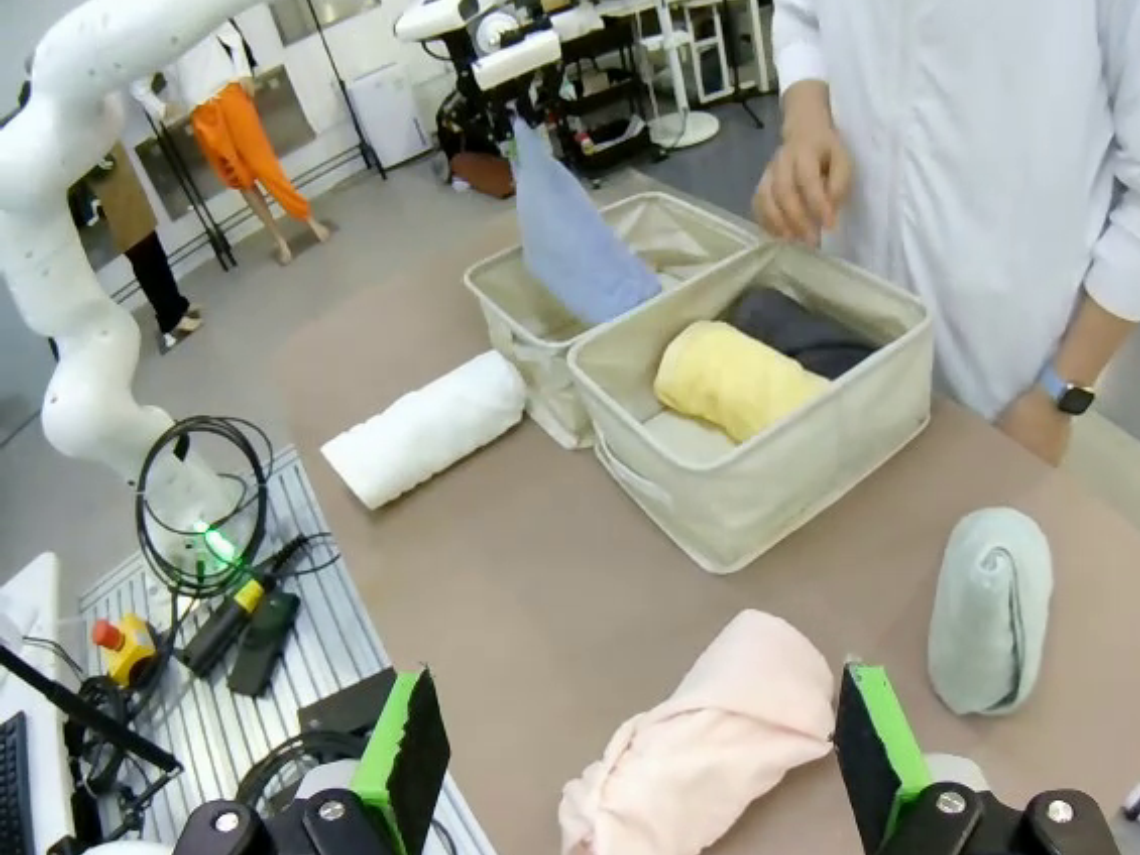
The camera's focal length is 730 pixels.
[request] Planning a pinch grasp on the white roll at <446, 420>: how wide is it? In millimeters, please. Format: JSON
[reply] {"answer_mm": 87}
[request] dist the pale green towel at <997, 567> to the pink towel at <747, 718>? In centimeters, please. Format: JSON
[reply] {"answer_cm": 19}
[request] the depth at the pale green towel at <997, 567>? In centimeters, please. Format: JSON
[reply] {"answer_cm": 36}
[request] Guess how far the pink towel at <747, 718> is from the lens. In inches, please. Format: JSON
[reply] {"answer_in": 18}
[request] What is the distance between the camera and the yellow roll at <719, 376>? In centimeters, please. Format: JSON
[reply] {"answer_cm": 69}
